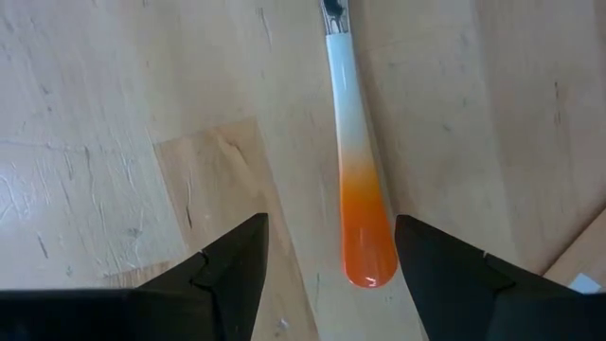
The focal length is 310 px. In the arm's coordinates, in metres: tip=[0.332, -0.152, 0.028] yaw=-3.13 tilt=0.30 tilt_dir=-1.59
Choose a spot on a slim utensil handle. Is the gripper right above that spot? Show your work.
Slim utensil handle: at (369, 250)
Going straight down, the gripper lands at: (329, 216)
Error right in the image: about 0.016 m
Error up in the image: about -0.012 m
Image right, in the arm's axes = (cos(yaw), sin(yaw)) = (cos(-3.13), sin(-3.13)) = (-1.000, -0.012)
Image up, in the arm's axes = (-sin(yaw), cos(yaw)) = (0.012, -1.000)
Move = error right * image right + error up * image up = 0.016 * (-1.000, -0.012) + (-0.012) * (0.012, -1.000) = (-0.016, 0.012) m
Goal = tip + move = (0.332, -0.152) + (-0.016, 0.012) = (0.316, -0.140) m
Length of the move = sqrt((-0.016)^2 + 0.012^2) = 0.02000 m
Lined up (within 0.02 m)? 0.02000 >= 0.02, so no
